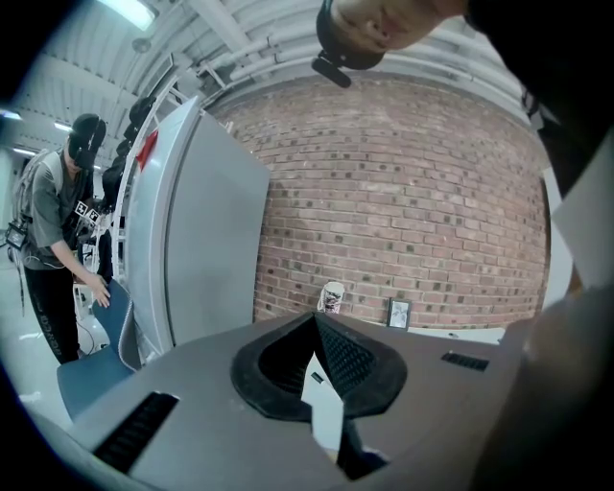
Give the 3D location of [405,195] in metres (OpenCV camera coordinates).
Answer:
(0.482, -0.241, 0.641)

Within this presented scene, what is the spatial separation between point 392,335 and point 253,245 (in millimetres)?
749

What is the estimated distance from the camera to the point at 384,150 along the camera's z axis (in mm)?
671

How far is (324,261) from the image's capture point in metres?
0.748

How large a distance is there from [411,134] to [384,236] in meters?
0.638

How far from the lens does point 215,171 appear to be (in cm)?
43.5

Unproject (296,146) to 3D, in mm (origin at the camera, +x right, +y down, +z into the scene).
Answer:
(-84, -610, 819)

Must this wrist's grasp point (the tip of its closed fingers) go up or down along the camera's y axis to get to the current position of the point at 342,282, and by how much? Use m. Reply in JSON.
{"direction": "down", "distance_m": 0.152}

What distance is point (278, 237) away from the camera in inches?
32.55

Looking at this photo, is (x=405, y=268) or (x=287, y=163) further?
(x=287, y=163)

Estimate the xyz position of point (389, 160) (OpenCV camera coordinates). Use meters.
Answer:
(0.424, -0.441, 0.665)

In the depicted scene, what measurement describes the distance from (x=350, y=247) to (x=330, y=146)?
0.601 metres

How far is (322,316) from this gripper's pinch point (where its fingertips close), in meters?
0.011

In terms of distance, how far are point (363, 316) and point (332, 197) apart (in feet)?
2.137

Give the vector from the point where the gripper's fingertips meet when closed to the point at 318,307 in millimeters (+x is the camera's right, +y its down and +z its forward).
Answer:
(33, 253, 538)

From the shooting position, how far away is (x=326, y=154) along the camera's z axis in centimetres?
76.2

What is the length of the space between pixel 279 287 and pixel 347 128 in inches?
41.02

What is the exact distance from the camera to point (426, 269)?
1.972 ft

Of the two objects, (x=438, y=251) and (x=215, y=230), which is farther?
(x=438, y=251)

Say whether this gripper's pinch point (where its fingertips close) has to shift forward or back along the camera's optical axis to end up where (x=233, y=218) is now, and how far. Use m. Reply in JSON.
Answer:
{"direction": "forward", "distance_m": 0.461}

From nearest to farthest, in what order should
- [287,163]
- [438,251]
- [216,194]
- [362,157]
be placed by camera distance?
[216,194] < [438,251] < [362,157] < [287,163]

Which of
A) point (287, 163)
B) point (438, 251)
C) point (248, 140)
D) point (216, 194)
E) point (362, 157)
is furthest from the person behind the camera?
point (248, 140)

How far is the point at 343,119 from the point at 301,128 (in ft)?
0.917

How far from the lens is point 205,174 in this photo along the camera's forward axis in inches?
15.81

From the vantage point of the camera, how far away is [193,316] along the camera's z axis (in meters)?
0.407

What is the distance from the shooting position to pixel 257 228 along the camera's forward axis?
0.747 meters

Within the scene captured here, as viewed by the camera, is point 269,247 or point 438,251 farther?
point 269,247
